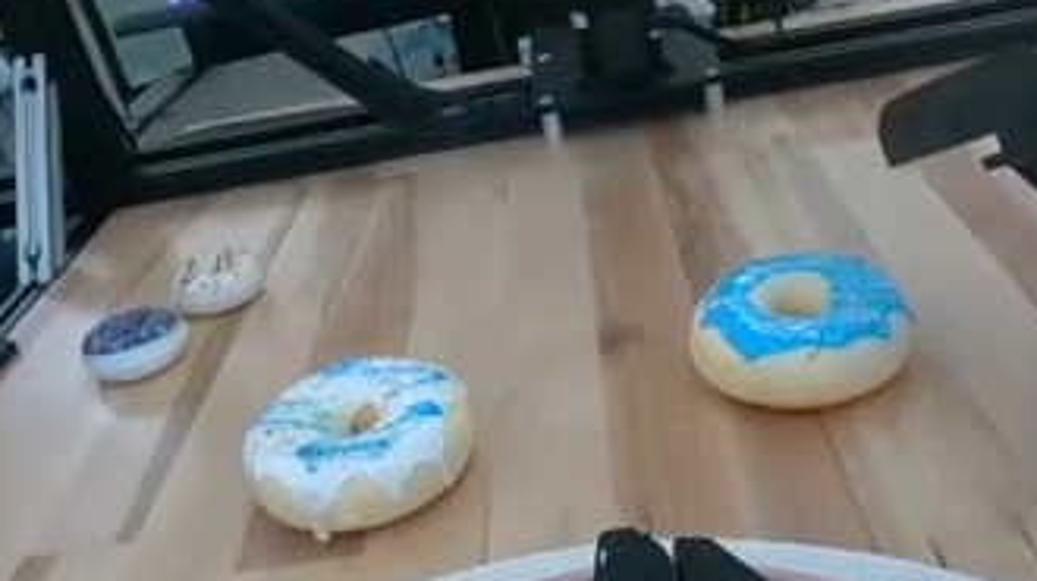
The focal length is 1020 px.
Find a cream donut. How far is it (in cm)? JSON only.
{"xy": [356, 450], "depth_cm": 35.5}
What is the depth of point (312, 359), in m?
0.48
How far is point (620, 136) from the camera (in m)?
0.67
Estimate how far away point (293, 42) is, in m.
0.68
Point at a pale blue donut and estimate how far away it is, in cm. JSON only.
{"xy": [762, 331], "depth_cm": 37.7}
